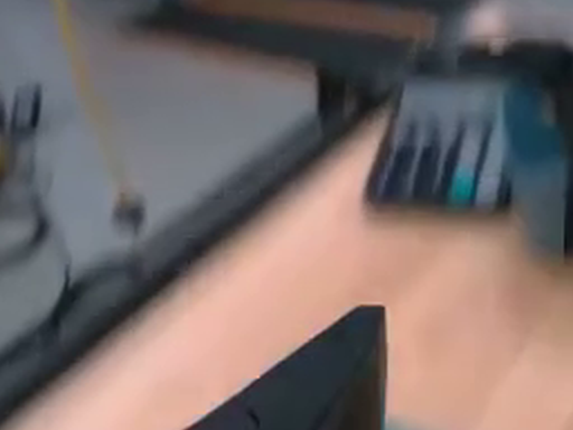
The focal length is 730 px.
> Which is at less depth: the spot at pixel (1, 133) or the spot at pixel (318, 372)?
the spot at pixel (318, 372)
> What depth does the camera see the spot at pixel (256, 139) at?
around 2.42 m
> Distance of the spot at pixel (121, 160) from the lens?
around 2.52 m
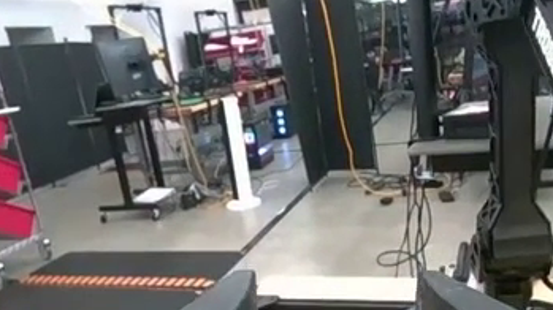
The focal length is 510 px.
> Which is at less depth: the spot at pixel (89, 147) or the spot at pixel (105, 288)?
the spot at pixel (105, 288)
> What depth does the camera see the spot at pixel (165, 279) at?
around 3.06 m
> Distance of the spot at pixel (303, 263) from the lens?
around 2.96 m
